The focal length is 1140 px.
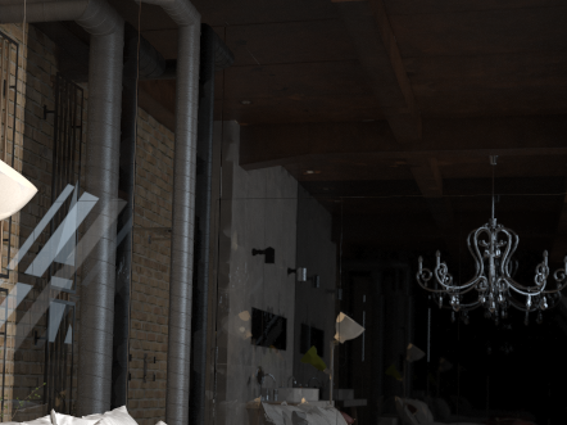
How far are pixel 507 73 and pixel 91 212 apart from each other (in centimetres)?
256

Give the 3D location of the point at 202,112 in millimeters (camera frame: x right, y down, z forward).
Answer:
(-488, -592, 6820)

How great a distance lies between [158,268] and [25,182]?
353cm

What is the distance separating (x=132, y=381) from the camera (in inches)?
262

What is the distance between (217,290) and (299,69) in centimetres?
137

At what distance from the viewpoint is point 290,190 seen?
21.8 feet

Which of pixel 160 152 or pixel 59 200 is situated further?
pixel 160 152

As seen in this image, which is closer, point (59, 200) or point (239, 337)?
point (59, 200)

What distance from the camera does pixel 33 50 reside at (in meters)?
4.66

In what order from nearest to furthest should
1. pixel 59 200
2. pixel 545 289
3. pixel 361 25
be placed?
pixel 59 200 → pixel 545 289 → pixel 361 25

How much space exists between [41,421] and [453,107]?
333 cm

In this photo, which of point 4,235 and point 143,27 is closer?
point 4,235

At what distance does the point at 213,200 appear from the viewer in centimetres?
672

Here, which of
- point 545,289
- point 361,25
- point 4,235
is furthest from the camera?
point 361,25

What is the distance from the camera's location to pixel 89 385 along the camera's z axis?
17.1 feet

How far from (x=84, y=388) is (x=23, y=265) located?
2.87ft

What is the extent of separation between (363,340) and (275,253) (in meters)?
0.72

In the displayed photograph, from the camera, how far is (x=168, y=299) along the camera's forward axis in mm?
6688

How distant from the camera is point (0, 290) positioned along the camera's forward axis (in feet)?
14.1

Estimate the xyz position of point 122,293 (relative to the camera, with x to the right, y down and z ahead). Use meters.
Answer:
(-0.81, 0.41, 5.69)

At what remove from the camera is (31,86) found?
463 centimetres

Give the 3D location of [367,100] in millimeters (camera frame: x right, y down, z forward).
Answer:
(472, -631, 6633)

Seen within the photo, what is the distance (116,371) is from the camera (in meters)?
5.57
